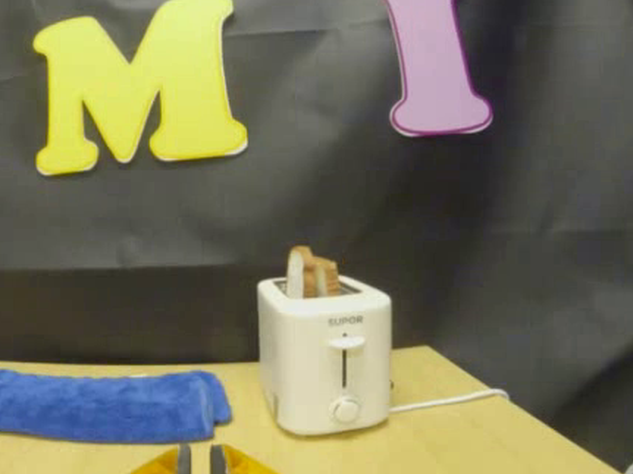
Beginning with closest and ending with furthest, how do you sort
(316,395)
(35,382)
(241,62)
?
(316,395) < (35,382) < (241,62)

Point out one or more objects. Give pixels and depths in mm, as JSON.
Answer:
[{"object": "toaster", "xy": [323, 357], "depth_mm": 481}, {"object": "blue cloth", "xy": [84, 404], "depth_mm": 543}]

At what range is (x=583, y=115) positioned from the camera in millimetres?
659

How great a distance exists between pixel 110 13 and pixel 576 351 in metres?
0.995

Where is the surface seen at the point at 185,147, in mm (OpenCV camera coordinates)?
(-195, -160, 718)

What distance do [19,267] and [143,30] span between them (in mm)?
513

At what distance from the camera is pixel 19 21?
27.94 inches

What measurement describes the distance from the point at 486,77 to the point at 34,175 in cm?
75.5

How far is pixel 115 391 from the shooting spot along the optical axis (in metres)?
0.597

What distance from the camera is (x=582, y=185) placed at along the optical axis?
0.671 meters

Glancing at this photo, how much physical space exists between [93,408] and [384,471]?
0.374m

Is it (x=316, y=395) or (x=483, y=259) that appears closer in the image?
(x=316, y=395)

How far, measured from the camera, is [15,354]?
741mm

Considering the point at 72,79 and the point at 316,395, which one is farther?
the point at 72,79

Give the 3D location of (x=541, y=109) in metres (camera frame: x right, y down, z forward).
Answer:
(0.356, -0.222, 0.671)

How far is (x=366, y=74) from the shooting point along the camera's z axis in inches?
27.29

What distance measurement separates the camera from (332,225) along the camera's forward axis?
2.376ft

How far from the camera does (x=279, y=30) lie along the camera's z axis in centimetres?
70.4
